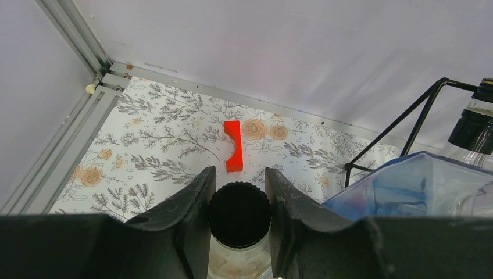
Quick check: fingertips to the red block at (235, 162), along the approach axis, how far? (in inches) 5.1 in.
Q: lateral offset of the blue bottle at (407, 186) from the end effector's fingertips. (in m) Right: 0.072 m.
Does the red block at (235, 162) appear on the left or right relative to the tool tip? Left.
